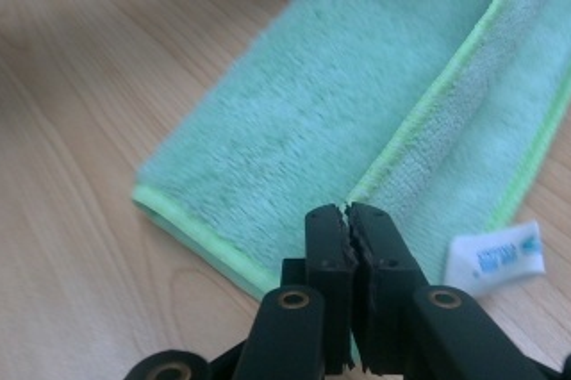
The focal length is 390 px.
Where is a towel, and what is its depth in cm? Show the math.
Position in the image: (388, 104)
Opposite edges: (157, 148), (546, 148)
Size in pixels = 546 - 157 = 389 px
Actual size ≈ 15.9 cm
Depth = focal length * actual size / size in pixels = 390 * 15.9 / 389 = 15.9 cm
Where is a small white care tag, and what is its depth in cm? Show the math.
Position in the image: (498, 257)
Opposite edges: (487, 234), (497, 285)
Size in pixels = sqrt((497 - 487)^2 + (285 - 234)^2) = 52 px
Actual size ≈ 1.7 cm
Depth = focal length * actual size / size in pixels = 390 * 1.7 / 52 = 12.8 cm
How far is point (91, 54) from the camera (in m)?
0.203
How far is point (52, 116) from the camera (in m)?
0.187
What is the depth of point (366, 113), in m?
0.164
